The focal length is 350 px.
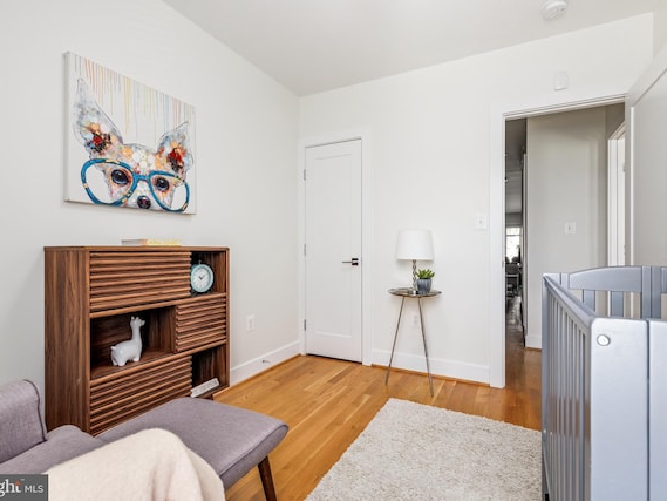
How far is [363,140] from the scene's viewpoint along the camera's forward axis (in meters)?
3.05

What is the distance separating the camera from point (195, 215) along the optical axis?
91.6 inches

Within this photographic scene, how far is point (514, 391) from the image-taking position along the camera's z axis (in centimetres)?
245

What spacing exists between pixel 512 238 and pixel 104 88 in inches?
518

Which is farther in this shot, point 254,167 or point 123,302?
point 254,167

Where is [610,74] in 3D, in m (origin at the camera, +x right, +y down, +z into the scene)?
(1.77, -1.12, 2.21)

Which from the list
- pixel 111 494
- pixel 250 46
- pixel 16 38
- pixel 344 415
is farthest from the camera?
pixel 250 46

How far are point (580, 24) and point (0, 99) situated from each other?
10.3 feet

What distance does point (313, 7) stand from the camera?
6.97 ft

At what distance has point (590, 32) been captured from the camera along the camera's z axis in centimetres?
225

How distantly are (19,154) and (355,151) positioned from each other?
7.36ft

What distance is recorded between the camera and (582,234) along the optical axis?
3.24 m

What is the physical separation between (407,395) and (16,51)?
274 cm

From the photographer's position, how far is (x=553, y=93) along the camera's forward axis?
235 centimetres

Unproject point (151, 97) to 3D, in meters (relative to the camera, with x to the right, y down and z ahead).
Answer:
(-1.04, -0.87, 2.05)

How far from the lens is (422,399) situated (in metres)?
2.34

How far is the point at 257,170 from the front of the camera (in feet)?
9.38

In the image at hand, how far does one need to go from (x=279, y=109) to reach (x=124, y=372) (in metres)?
2.39

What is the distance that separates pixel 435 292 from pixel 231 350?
5.14 ft

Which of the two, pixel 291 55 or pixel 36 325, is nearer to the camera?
pixel 36 325

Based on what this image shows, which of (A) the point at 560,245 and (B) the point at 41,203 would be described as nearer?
(B) the point at 41,203

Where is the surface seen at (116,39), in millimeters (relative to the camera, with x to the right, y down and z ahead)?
(-1141, -1112, 1891)

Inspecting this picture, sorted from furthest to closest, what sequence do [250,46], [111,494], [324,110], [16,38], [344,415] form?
[324,110]
[250,46]
[344,415]
[16,38]
[111,494]
